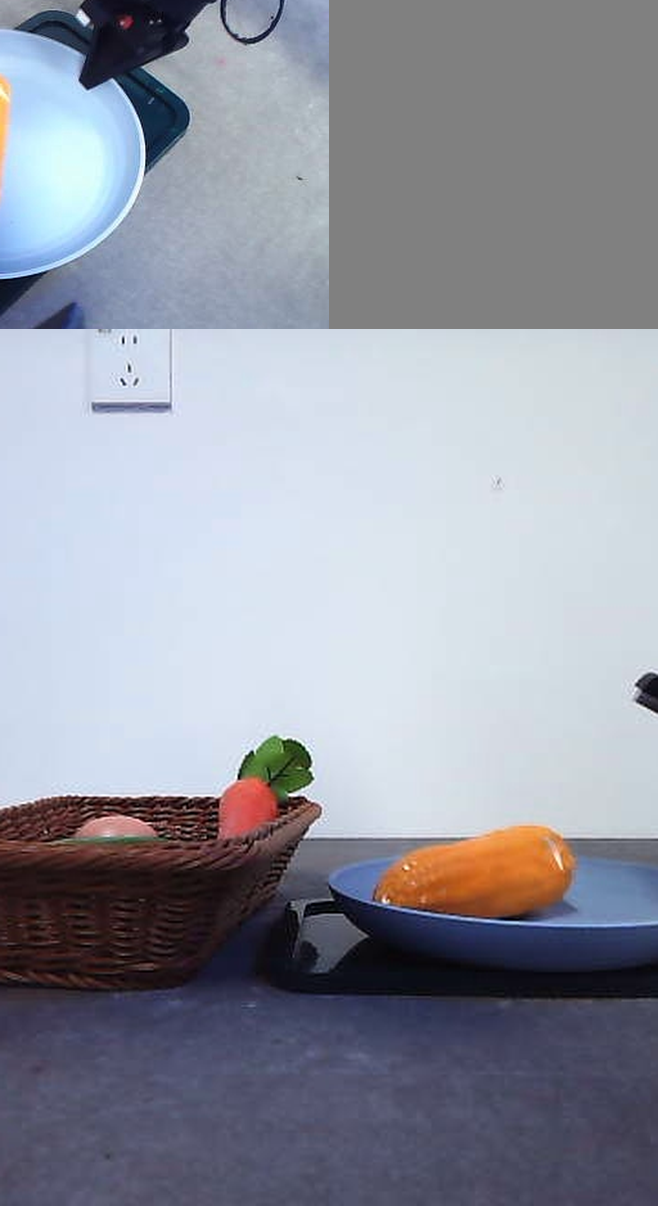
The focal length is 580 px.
(1) What is the distance between the camera and the point at x=249, y=255, in centimetres? Round it.
Solution: 45cm
(2) What's the length of the vector from the point at x=214, y=168 to the plate near x=96, y=190, in centimetres? Round it.
Solution: 10cm
(3) Measure the point at x=1, y=176 to the point at x=201, y=327, straight line. (in centimetres) Round it.
Solution: 18cm
(4) Estimate the camera's range to the point at x=214, y=168. (in centimetres) Round it.
Solution: 49cm
(5) How much distance lies between the point at x=103, y=148 and the point at x=249, y=255, point to point, in centimetres? Round it.
Solution: 14cm
(6) Estimate how far from the lens the point at x=1, y=176 is. (in centimetres) Round it.
Solution: 44cm
